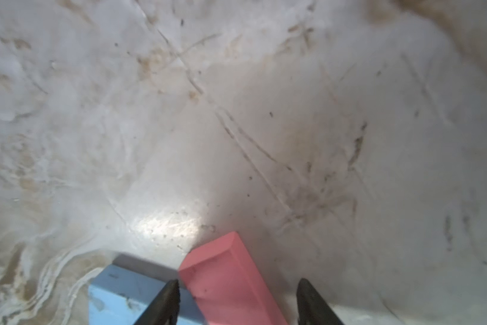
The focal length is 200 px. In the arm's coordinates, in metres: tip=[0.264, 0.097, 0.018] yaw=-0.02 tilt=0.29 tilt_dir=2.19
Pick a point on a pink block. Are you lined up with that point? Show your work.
Pink block: pixel (222, 278)
Going straight down, the gripper lands at: (240, 291)
Error right in the picture ≈ -0.006 m
Error up in the picture ≈ 0.013 m
Picture right, in the arm's axes = (cos(yaw), sin(yaw)) = (cos(-0.02), sin(-0.02)) = (1.000, -0.020)
Picture up, in the arm's axes = (-sin(yaw), cos(yaw)) = (0.020, 1.000)
Move = error right × picture right + error up × picture up = -0.006 × (1.000, -0.020) + 0.013 × (0.020, 1.000) = (-0.006, 0.013) m
Target = tip + move = (0.264, 0.097) + (-0.006, 0.013) = (0.258, 0.110) m
Distance to move = √((-0.006)² + 0.013²) = 0.014 m
Lined up (within 0.02 m)? 0.014 < 0.02, so yes
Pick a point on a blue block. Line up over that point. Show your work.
Blue block: pixel (122, 292)
Going straight down, the gripper lands at: (240, 291)
Error right in the picture ≈ -0.057 m
Error up in the picture ≈ -0.003 m
Picture right, in the arm's axes = (cos(yaw), sin(yaw)) = (cos(-0.02), sin(-0.02)) = (1.000, -0.020)
Picture up, in the arm's axes = (-sin(yaw), cos(yaw)) = (0.020, 1.000)
Move = error right × picture right + error up × picture up = -0.057 × (1.000, -0.020) + (-0.003) × (0.020, 1.000) = (-0.057, -0.002) m
Target = tip + move = (0.264, 0.097) + (-0.057, -0.002) = (0.207, 0.095) m
Distance to move = √((-0.057)² + (-0.002)²) = 0.057 m
Lined up already (within 0.02 m)? 0.057 ≥ 0.02, so no
